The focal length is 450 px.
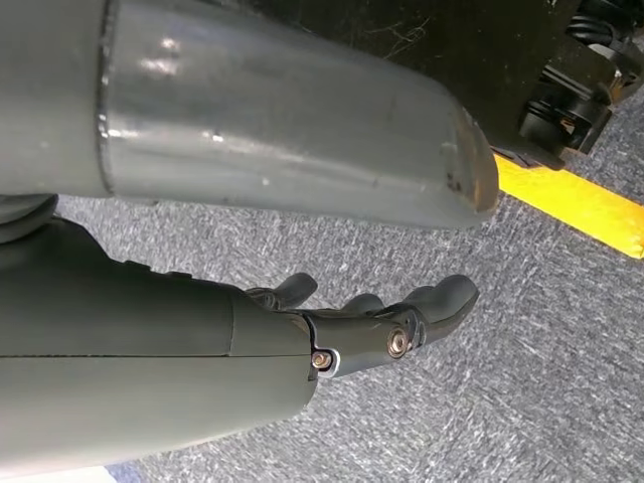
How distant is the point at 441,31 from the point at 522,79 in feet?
0.155

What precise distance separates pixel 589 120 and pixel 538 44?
0.172ft

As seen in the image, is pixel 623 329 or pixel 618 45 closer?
pixel 618 45

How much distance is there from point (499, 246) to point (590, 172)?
11.9cm

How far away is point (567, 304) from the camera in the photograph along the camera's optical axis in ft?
1.513

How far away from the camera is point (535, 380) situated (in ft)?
1.593

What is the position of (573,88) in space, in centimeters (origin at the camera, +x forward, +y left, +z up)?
(17.6, -10.3, 6.3)

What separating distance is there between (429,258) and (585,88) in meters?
0.366

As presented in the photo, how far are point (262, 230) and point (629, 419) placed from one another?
0.488 metres

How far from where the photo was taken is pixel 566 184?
0.451 meters

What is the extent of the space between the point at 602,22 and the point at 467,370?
43.2cm

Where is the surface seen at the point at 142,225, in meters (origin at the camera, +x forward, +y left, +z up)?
(0.778, 0.298, 0.026)

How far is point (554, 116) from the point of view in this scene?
207mm

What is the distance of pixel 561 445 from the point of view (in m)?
0.476

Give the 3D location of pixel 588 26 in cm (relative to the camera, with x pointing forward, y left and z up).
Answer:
(17.4, -10.9, 8.8)

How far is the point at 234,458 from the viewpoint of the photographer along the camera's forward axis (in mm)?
730

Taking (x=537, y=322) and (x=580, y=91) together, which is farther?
(x=537, y=322)

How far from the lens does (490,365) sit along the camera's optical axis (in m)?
0.510

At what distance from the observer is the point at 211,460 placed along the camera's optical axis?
760mm

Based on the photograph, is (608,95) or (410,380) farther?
(410,380)

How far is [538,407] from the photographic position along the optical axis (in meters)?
0.486
